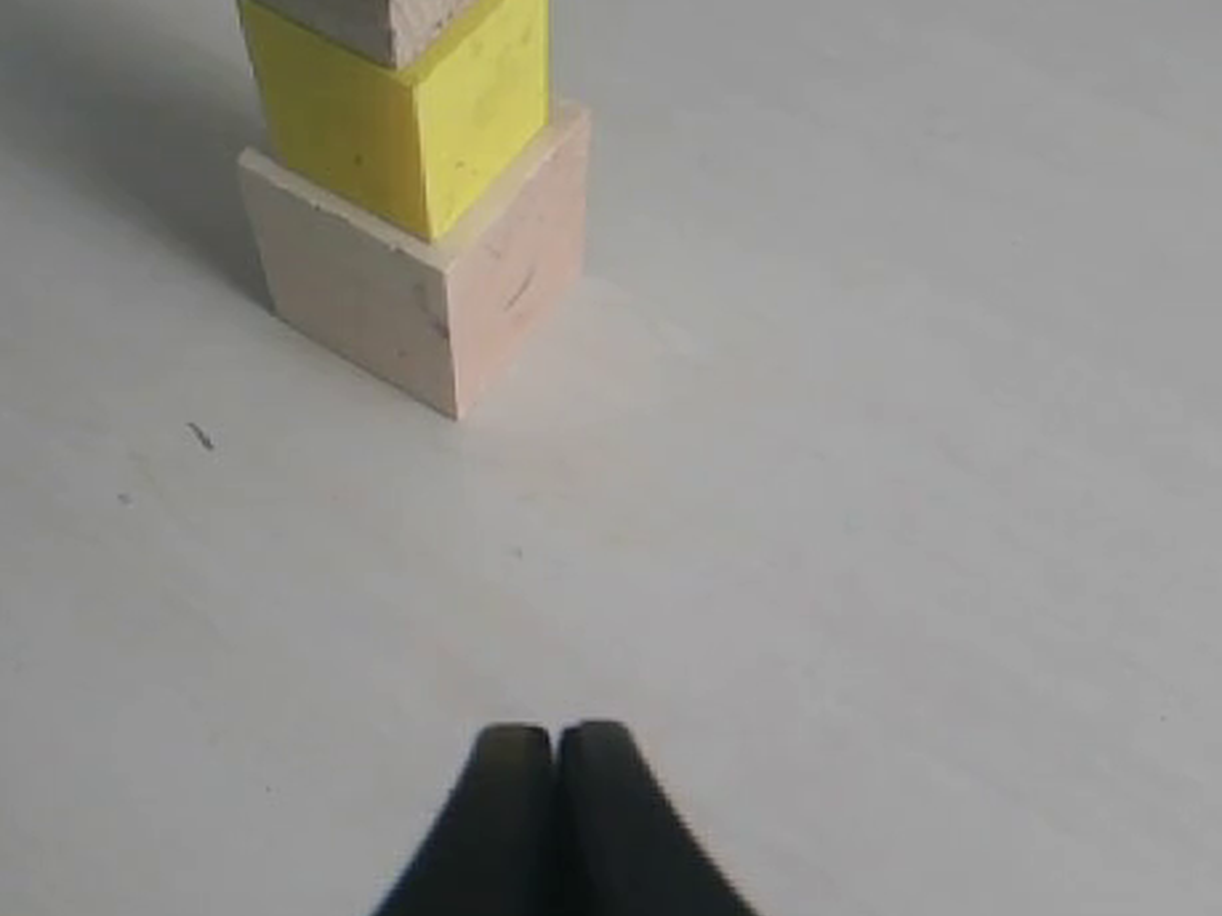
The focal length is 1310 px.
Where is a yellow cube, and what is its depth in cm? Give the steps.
Pixel: (411, 142)
Endpoints: (270, 128), (545, 82)
Apparent size = √((545 - 270)² + (128 - 82)²) = 279 px
Real size ≈ 8.1 cm
Depth = focal length · real size / apparent size = 1310 · 8.1 / 279 = 38.0 cm
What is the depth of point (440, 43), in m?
0.34
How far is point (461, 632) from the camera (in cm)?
40.4
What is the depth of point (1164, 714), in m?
0.39
